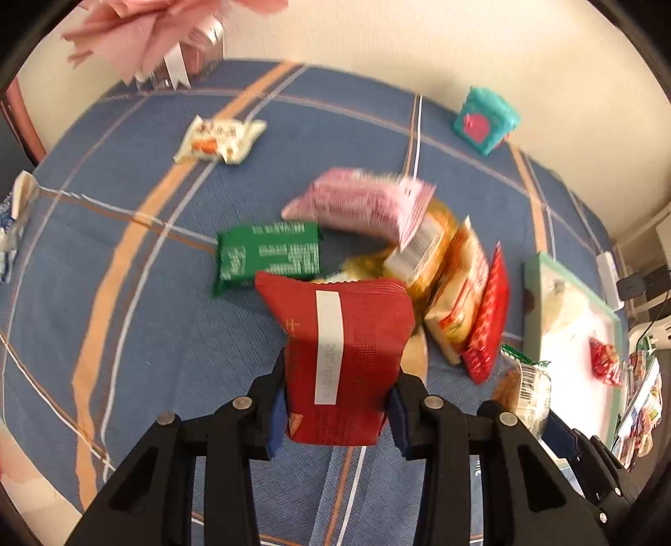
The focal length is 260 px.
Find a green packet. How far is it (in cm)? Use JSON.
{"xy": [269, 254], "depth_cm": 16.8}
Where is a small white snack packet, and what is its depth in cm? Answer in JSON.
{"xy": [217, 139], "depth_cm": 20.7}
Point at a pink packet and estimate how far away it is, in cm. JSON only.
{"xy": [360, 205], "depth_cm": 16.8}
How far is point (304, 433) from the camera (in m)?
0.098
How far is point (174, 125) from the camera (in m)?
0.228
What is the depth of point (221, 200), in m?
0.203
